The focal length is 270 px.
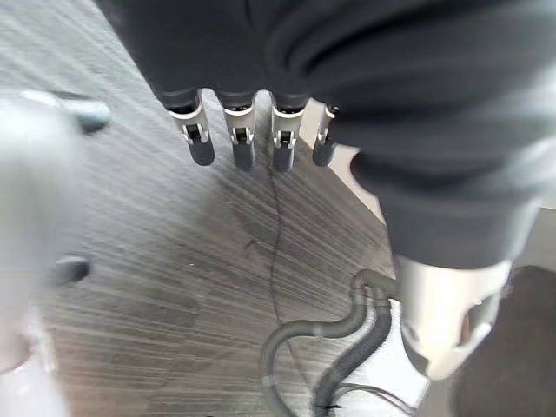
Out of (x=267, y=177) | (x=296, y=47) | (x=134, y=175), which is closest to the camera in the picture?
(x=296, y=47)

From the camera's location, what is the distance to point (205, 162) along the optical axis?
18.0cm

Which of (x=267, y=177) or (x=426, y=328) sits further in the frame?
(x=267, y=177)

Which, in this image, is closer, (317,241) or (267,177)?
(267,177)

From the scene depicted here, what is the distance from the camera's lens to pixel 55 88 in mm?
497

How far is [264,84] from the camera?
0.08m

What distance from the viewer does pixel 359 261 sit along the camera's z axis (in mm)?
1196

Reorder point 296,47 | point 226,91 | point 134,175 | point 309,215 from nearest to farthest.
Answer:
1. point 296,47
2. point 226,91
3. point 134,175
4. point 309,215

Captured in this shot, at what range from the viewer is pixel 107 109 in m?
0.55

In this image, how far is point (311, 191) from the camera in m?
0.92

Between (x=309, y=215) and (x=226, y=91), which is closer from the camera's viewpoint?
(x=226, y=91)

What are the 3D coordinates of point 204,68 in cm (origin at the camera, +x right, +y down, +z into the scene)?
(-2.3, -4.5, 7.7)

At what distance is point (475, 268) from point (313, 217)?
896 millimetres

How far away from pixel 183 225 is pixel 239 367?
1.866 feet

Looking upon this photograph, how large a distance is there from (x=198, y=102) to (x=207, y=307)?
0.78 meters

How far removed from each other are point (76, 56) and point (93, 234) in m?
0.35

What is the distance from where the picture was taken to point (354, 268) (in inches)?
46.79

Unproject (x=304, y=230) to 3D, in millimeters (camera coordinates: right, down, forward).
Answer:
(72, 19, 953)

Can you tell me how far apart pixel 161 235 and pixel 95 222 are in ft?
0.45

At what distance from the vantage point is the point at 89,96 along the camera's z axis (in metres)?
0.53

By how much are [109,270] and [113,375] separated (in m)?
0.30

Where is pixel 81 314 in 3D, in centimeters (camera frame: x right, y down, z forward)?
(-46.8, 20.7, 63.1)

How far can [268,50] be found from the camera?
0.06 metres
